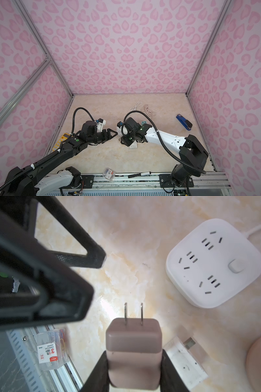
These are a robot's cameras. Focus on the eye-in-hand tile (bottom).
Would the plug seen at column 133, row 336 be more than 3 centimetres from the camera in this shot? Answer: Yes
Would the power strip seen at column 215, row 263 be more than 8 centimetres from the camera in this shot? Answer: Yes
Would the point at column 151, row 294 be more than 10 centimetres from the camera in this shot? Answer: Yes
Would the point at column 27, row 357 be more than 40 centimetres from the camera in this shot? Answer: No
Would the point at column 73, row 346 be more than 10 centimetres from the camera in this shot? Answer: Yes
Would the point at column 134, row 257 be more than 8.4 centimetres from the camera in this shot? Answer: Yes
